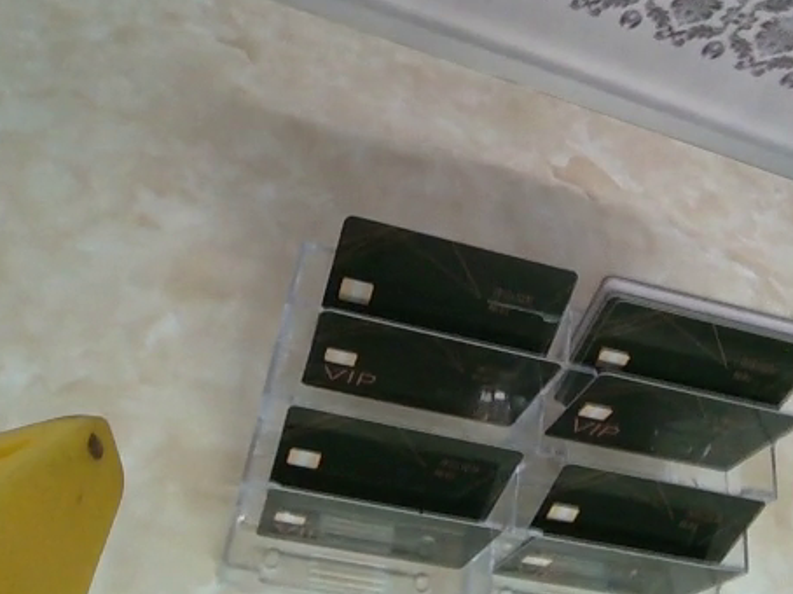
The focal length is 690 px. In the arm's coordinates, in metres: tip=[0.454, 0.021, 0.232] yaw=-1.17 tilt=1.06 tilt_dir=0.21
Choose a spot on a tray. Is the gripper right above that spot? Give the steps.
Tray: pixel (257, 549)
Spot straight below the gripper: (280, 580)
Error right in the picture ≈ -0.011 m
Error up in the picture ≈ 0.011 m
Picture right, in the arm's axes = (cos(yaw), sin(yaw)) = (cos(-1.17), sin(-1.17)) = (0.390, -0.921)
Picture up, in the arm's axes = (-sin(yaw), cos(yaw)) = (0.921, 0.390)
Move = error right × picture right + error up × picture up = -0.011 × (0.390, -0.921) + 0.011 × (0.921, 0.390) = (0.006, 0.014) m
Target = tip + move = (0.454, 0.021) + (0.006, 0.014) = (0.460, 0.035) m
Length of the move = √(0.006² + 0.014²) = 0.015 m
Lined up (within 0.02 m)? 0.015 < 0.02, so yes
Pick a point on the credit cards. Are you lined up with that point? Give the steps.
Credit cards: pixel (432, 374)
Spot straight below the gripper: (280, 580)
Error right in the picture ≈ 0.037 m
Error up in the picture ≈ 0.062 m
Picture right, in the arm's axes = (cos(yaw), sin(yaw)) = (cos(-1.17), sin(-1.17)) = (0.390, -0.921)
Picture up, in the arm's axes = (-sin(yaw), cos(yaw)) = (0.921, 0.390)
Move = error right × picture right + error up × picture up = 0.037 × (0.390, -0.921) + 0.062 × (0.921, 0.390) = (0.072, -0.010) m
Target = tip + move = (0.454, 0.021) + (0.072, -0.010) = (0.526, 0.011) m
Length of the move = √(0.072² + (-0.010)²) = 0.073 m
Lined up (within 0.02 m)? 0.073 ≥ 0.02, so no
